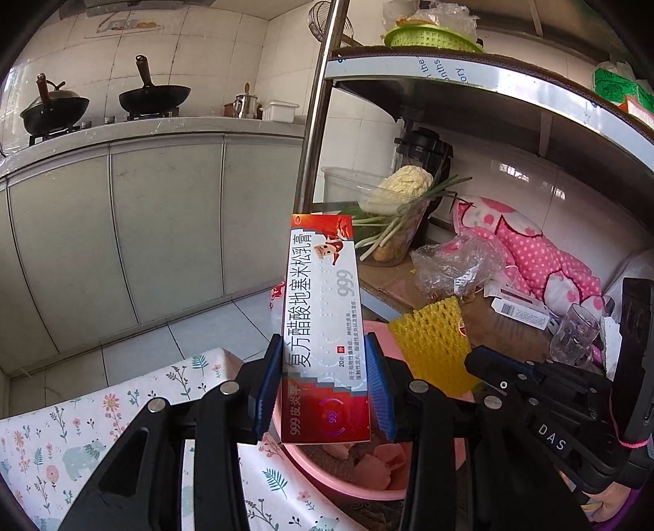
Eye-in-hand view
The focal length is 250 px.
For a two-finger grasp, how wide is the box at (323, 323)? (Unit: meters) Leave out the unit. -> 0.041
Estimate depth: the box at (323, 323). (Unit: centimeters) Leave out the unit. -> 12.5
